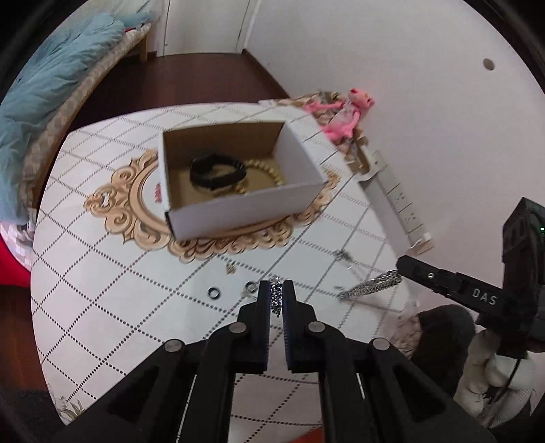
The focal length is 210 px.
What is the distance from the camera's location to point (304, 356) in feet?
0.225

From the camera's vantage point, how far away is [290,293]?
11.1cm

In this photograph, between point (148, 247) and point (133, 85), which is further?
point (133, 85)

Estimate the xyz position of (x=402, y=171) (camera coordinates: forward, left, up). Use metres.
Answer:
(0.659, -0.481, 0.227)

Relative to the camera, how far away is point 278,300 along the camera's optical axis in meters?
0.124

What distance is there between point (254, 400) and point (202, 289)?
0.137 meters

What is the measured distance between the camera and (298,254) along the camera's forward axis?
265 millimetres

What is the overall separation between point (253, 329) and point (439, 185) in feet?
2.444

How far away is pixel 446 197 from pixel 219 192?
0.691 m

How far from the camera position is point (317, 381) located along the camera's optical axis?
0.642ft

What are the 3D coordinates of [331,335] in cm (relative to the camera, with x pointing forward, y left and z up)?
(7.4, -2.3, -4.1)

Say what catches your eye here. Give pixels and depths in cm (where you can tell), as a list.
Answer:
- small gold earring [231, 269]: 23.0 cm
- silver ring [251, 288]
- black bracelet [218, 172]
- black ring [214, 292]
- thick silver chain [371, 288]
- patterned tablecloth [102, 273]: 17.9 cm

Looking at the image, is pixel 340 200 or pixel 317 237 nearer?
pixel 317 237

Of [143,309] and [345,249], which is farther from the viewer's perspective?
[345,249]

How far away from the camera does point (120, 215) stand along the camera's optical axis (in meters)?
0.216

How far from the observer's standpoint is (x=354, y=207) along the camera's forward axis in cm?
33.6

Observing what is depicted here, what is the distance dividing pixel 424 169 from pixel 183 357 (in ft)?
2.615

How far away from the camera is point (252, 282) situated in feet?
0.763
